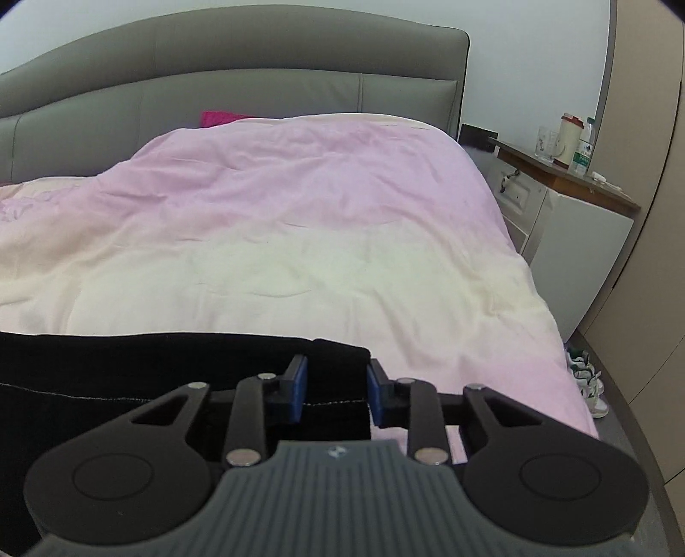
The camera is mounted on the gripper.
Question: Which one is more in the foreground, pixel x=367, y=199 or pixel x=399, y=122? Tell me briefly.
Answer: Should be pixel x=367, y=199.

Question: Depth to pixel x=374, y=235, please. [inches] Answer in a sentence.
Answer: It's roughly 15.9 inches from the lens.

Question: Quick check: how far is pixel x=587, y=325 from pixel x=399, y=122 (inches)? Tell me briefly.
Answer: Around 52.5 inches, point to point.

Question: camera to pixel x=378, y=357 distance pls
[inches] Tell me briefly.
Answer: Somewhere near 11.0 inches.

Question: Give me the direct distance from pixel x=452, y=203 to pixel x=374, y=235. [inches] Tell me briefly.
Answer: About 6.0 inches, straight-line.

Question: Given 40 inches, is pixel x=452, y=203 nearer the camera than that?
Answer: Yes.

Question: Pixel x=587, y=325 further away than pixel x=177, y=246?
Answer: Yes.

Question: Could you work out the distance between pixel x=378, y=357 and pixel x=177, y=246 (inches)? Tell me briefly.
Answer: 11.3 inches

